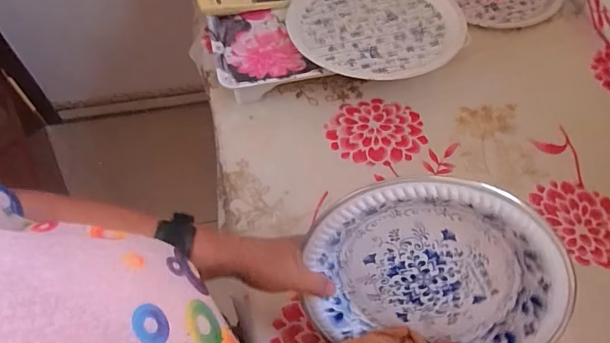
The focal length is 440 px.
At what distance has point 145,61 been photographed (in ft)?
5.589

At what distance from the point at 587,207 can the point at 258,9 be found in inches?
24.41

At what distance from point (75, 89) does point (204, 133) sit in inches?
19.89

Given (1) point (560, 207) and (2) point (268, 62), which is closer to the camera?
(1) point (560, 207)

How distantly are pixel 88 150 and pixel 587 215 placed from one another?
5.771 ft

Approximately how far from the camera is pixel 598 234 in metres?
0.607

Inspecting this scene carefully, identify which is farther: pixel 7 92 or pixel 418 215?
pixel 7 92

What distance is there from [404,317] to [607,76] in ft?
2.088

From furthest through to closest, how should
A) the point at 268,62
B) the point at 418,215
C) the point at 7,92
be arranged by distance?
1. the point at 7,92
2. the point at 268,62
3. the point at 418,215

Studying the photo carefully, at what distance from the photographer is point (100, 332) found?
23.5 cm

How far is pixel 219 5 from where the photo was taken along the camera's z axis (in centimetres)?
74.3

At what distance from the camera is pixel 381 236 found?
0.421m

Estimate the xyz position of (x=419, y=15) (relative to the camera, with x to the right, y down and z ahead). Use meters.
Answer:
(0.201, -0.273, 0.772)

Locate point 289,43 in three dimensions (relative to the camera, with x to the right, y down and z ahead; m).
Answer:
(-0.026, -0.216, 0.745)

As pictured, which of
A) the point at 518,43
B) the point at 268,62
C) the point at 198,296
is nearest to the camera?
the point at 198,296

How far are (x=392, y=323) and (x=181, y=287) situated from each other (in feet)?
0.852

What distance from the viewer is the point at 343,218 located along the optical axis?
39.3 cm

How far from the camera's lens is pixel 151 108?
1787 mm

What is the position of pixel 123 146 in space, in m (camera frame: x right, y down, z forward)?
(-0.754, -0.102, 1.836)

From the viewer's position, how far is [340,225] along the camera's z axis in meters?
0.398

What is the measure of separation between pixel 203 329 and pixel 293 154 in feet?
1.371

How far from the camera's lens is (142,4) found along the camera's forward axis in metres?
1.566

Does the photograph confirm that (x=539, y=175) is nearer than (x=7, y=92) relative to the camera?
Yes
